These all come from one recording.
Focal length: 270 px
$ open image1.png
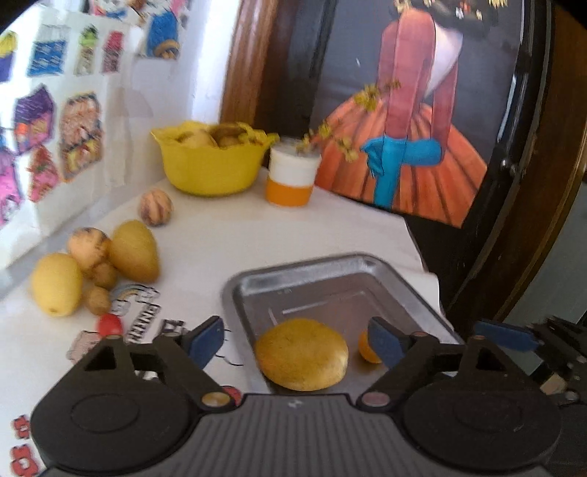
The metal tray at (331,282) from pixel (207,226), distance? 18.5 cm
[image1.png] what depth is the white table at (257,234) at 36.6 cm
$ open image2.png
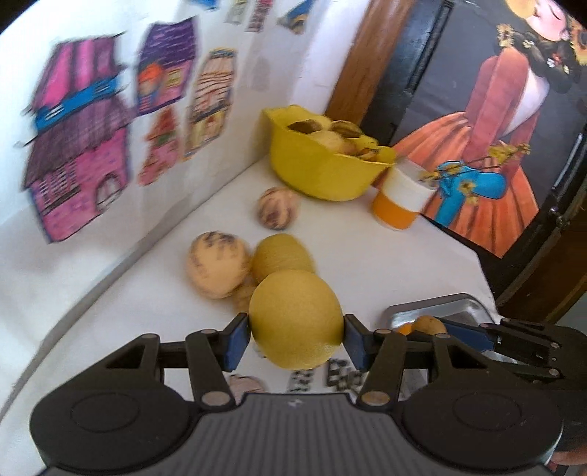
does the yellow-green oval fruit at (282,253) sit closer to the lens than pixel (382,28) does yes
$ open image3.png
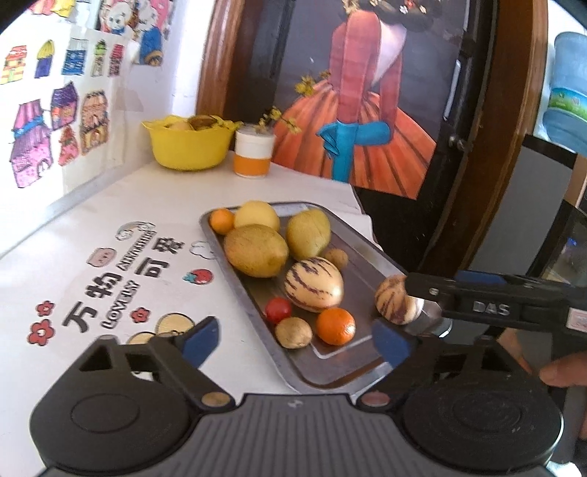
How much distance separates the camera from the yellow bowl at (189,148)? 46.5 cm
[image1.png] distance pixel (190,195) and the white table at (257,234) 15.4 cm
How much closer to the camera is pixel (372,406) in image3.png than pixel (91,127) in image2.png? 4.6 cm
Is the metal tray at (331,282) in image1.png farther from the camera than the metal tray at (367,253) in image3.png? no
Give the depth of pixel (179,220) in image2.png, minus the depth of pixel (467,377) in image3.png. 20.6 cm
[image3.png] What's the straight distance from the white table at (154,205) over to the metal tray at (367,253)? 32.4 cm
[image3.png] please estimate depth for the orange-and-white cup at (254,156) 51.8 cm
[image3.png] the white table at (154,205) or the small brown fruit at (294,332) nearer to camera the small brown fruit
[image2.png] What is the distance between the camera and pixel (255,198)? 35.5 cm
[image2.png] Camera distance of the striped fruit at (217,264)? 19.9 cm
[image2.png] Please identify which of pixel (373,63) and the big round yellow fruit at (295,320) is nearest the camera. the big round yellow fruit at (295,320)
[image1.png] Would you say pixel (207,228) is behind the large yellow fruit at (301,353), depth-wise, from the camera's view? yes
